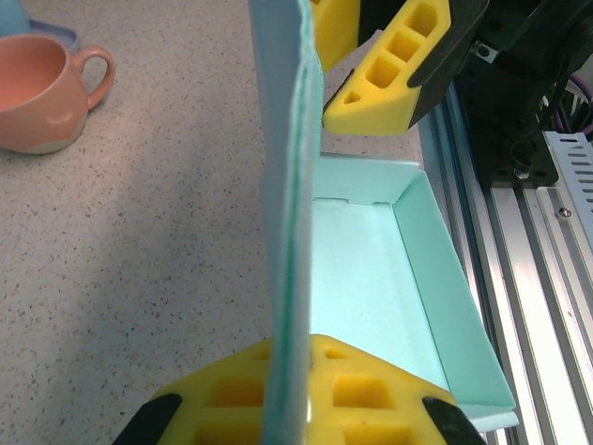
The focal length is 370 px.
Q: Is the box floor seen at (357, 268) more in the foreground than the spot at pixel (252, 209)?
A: yes
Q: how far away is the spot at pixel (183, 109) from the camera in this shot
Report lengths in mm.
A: 413
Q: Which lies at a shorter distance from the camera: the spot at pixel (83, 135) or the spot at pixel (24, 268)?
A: spot at pixel (24, 268)
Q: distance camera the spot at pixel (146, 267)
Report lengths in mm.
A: 315
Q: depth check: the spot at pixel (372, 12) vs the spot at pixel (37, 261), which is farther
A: spot at pixel (37, 261)
